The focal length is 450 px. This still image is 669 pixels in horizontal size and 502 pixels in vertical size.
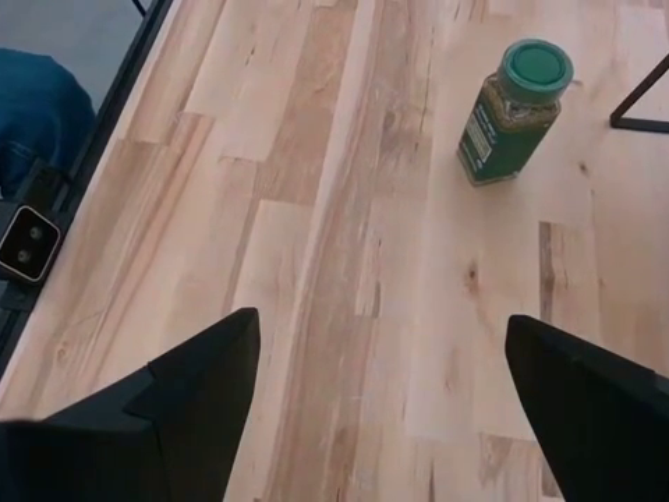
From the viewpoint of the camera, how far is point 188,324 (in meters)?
0.32

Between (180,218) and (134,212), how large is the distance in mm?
37

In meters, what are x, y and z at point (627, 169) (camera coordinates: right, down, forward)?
(0.248, -0.069, 0.376)

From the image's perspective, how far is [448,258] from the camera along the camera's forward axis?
1.125ft

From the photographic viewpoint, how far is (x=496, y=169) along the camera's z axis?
0.35m

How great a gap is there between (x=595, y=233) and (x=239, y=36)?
365 millimetres

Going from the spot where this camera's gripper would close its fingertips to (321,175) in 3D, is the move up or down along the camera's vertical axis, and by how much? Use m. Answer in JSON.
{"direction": "up", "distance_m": 0.082}

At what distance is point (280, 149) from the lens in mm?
384

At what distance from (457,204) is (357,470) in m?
0.21

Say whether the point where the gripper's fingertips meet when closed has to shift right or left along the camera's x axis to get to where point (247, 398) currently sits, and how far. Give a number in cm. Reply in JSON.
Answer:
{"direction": "left", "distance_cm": 3.1}

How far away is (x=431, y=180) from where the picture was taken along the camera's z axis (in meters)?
0.37

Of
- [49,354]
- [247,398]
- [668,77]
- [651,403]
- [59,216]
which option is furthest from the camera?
[668,77]

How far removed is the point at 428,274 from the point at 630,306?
0.15 meters

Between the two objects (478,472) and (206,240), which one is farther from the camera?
(206,240)

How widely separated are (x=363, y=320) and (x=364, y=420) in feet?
0.22

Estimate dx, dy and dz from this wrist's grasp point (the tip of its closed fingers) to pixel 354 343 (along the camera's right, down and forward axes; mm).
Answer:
(2, 46, 208)

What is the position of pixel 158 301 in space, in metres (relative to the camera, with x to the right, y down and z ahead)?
(-0.128, 0.037, 0.330)

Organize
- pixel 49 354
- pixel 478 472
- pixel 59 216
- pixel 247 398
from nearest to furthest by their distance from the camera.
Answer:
pixel 247 398
pixel 478 472
pixel 49 354
pixel 59 216

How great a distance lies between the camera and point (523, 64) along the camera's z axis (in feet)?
0.92

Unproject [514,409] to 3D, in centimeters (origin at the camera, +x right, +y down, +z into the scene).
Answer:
(12.1, 10.6, 29.8)

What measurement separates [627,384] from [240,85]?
1.330 ft

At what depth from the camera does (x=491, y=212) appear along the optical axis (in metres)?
0.36

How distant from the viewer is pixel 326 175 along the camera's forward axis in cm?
37.4

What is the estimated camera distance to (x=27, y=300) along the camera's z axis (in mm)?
327

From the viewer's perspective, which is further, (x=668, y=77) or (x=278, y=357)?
(x=668, y=77)

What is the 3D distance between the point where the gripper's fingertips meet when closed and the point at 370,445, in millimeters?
210

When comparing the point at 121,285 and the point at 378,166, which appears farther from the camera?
the point at 378,166
